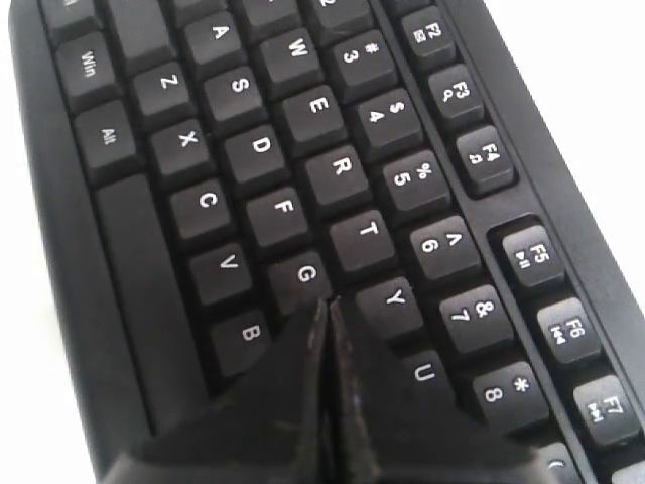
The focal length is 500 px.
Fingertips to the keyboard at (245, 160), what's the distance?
2.3 inches.
